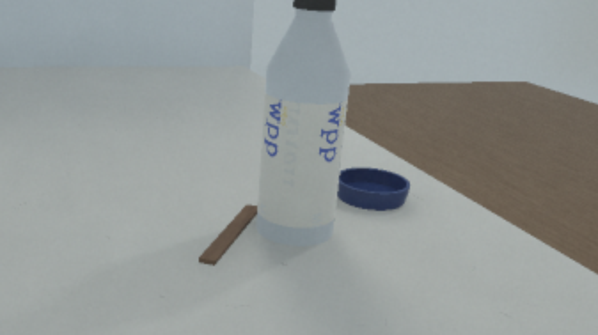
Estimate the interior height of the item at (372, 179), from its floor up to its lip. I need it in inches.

0.5 inches

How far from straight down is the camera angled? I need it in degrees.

71°

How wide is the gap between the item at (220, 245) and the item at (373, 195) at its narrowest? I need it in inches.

3.0 inches

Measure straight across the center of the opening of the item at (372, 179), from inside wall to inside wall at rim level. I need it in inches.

2.4 inches

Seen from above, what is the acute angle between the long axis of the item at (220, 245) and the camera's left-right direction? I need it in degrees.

76°

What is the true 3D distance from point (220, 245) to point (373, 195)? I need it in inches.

6.1 inches

